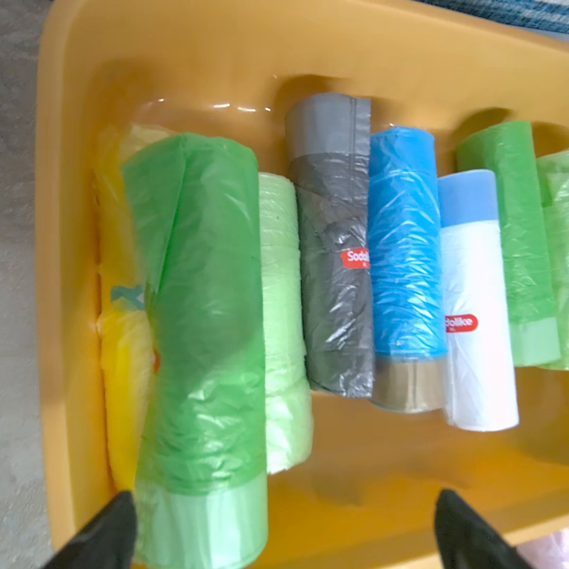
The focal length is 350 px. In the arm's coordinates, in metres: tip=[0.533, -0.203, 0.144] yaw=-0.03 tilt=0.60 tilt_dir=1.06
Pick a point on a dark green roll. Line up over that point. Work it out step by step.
Dark green roll: at (203, 338)
Where the gripper would land: (256, 454)
Offset right in the picture ≈ -0.019 m
Offset up in the picture ≈ 0.041 m
Picture right, in the arm's axes = (cos(yaw), sin(yaw)) = (cos(-0.03), sin(-0.03)) = (1.000, -0.030)
Picture up, in the arm's axes = (-sin(yaw), cos(yaw)) = (0.030, 1.000)
Move = offset right * picture right + offset up * picture up = -0.019 * (1.000, -0.030) + 0.041 * (0.030, 1.000) = (-0.018, 0.042) m
Target = tip + move = (0.533, -0.203) + (-0.018, 0.042) = (0.515, -0.161) m
Distance to move = sqrt((-0.018)^2 + 0.042^2) = 0.046 m
Lined up before the move (within 0.02 m)? 0.046 >= 0.02, so no
